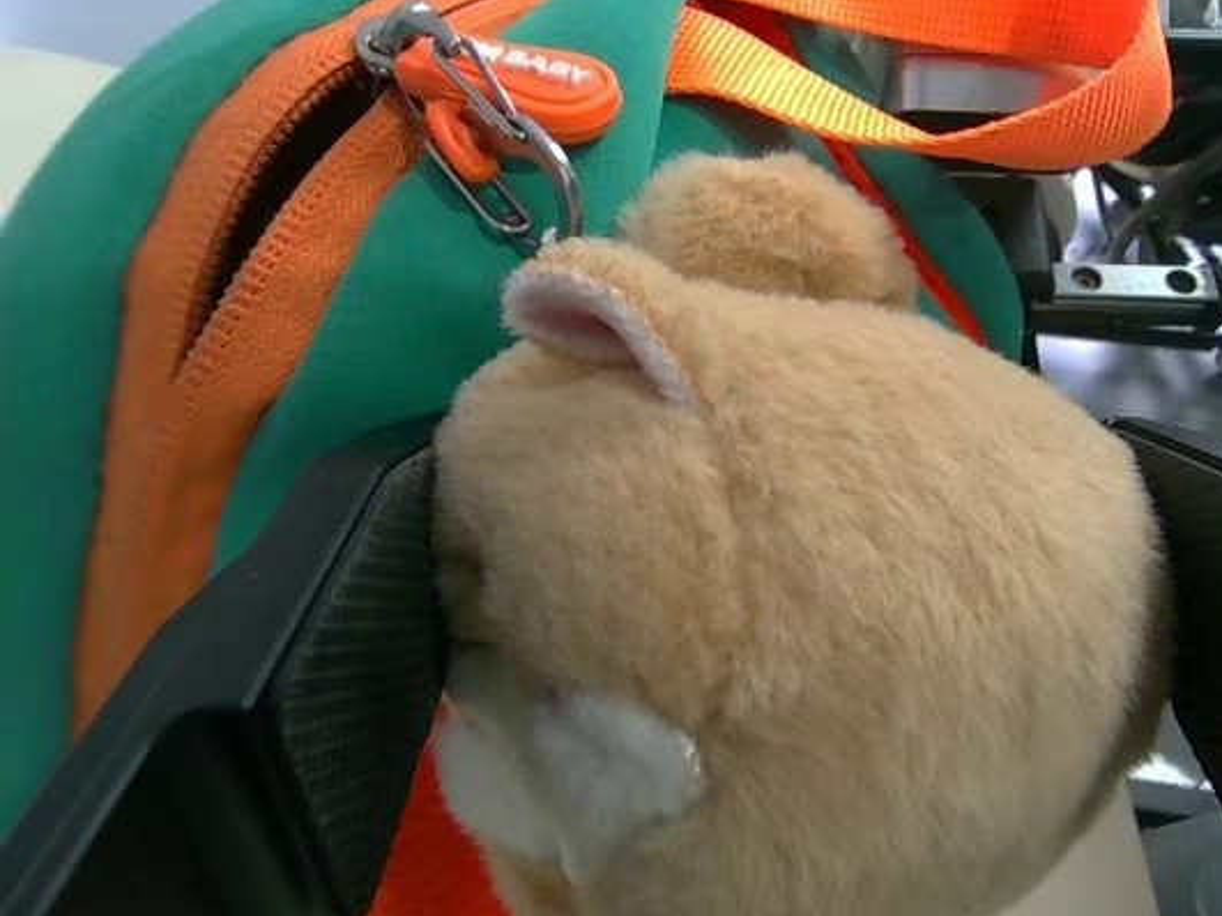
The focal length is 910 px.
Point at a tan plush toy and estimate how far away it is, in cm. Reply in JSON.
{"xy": [806, 581], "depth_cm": 6.7}
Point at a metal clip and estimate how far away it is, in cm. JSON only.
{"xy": [509, 130], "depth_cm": 10.0}
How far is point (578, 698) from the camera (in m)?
0.071
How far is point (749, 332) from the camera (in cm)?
7.5
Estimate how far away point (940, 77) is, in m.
0.149
